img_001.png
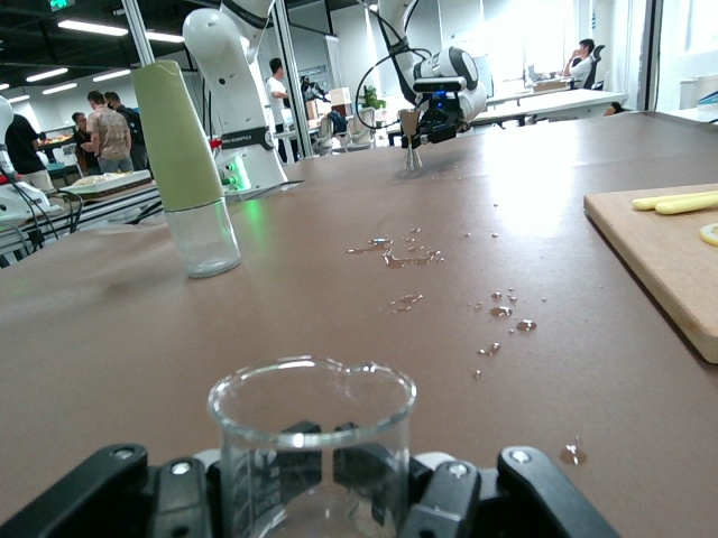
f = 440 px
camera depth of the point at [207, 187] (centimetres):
49
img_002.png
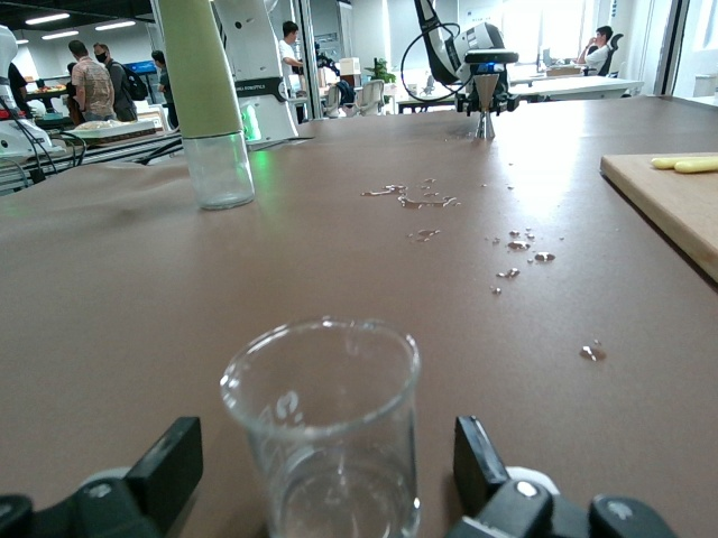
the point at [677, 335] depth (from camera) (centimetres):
21
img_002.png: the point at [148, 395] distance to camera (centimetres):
20
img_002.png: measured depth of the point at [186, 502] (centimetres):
15
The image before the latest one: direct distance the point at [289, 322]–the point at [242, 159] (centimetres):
75
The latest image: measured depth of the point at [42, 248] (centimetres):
43
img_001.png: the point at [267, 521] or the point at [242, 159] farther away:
point at [242, 159]
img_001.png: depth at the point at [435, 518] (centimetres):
9
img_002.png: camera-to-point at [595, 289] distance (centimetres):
26
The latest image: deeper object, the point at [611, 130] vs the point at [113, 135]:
point at [113, 135]
